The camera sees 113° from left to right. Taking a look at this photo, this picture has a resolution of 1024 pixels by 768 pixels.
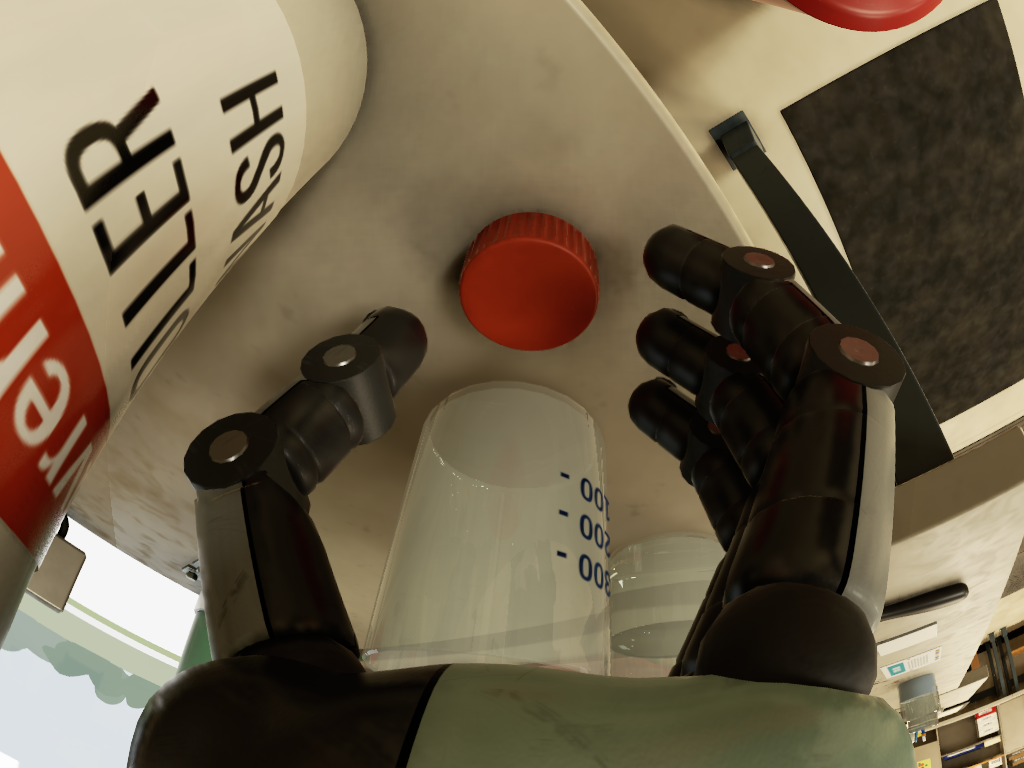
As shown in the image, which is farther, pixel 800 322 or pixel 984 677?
pixel 984 677

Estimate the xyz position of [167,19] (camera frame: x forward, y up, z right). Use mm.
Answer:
(46, 48, -46)

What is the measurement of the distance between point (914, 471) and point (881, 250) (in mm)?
897

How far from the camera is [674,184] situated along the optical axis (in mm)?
130

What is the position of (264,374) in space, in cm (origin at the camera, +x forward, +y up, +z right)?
(20.1, 0.4, -10.4)

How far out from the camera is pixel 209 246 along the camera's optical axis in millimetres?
67

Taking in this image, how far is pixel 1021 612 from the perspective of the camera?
307.3 cm

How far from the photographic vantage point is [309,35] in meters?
0.08

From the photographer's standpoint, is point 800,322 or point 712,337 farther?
point 712,337

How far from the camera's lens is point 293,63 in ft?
0.24

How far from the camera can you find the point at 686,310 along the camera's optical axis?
0.526ft

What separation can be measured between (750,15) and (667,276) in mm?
919

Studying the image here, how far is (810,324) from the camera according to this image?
7.7 centimetres

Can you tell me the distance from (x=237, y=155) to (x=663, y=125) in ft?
0.34

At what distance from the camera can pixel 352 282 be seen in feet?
0.54

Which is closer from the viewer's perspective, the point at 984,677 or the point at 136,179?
the point at 136,179

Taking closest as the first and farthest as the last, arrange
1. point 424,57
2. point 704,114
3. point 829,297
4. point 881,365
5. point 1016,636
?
1. point 881,365
2. point 424,57
3. point 829,297
4. point 704,114
5. point 1016,636

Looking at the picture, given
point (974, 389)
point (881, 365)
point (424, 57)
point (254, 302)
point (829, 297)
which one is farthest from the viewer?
point (974, 389)

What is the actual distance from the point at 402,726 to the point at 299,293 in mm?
164

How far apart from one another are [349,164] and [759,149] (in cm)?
83.7

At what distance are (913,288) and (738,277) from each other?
1335mm

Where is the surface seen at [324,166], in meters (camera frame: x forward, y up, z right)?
(0.135, 0.063, -0.054)

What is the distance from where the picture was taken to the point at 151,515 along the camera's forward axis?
0.34 m
